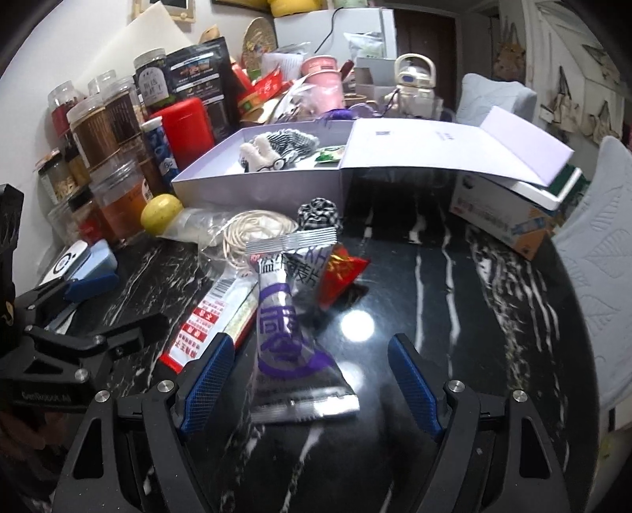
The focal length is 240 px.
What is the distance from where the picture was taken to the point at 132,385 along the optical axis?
0.145 meters

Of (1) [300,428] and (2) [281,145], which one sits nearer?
(1) [300,428]

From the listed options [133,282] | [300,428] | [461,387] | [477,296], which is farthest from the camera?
[133,282]

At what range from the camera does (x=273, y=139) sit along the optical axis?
12.72 inches

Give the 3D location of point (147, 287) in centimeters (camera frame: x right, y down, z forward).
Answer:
(-17.8, 2.1, 22.1)

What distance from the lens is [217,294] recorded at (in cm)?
19.3

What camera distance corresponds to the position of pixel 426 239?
222 millimetres

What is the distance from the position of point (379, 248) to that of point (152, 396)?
0.208 meters

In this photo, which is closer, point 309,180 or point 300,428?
point 300,428

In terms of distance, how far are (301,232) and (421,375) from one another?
0.116 metres

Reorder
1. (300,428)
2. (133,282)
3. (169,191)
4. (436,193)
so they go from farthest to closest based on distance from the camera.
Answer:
(169,191)
(436,193)
(133,282)
(300,428)

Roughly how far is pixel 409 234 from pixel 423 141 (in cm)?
12.2

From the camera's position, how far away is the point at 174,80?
0.987ft

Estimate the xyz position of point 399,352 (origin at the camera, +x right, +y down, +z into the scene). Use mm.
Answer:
(41, 39, 104)

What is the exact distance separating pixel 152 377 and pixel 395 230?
0.263 metres

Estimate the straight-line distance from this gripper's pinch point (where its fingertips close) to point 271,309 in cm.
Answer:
2.7

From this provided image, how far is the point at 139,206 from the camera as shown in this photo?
0.866 ft

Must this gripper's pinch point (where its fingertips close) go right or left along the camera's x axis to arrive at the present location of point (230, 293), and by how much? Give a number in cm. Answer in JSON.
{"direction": "left", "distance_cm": 6.7}

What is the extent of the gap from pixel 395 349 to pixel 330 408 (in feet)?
0.158

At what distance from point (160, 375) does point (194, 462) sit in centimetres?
7.5

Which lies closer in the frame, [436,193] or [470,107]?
[436,193]

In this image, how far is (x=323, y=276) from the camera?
0.149 meters

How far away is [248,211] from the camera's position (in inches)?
9.72

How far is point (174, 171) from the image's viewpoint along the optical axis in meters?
0.313

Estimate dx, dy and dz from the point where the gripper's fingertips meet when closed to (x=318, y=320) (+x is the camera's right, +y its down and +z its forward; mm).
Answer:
(4, 1, 48)

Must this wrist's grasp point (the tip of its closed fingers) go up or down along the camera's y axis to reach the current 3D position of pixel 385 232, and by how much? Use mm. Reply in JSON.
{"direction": "up", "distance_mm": 74}

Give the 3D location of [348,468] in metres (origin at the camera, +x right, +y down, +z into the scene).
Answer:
(0.022, 0.115, 0.104)
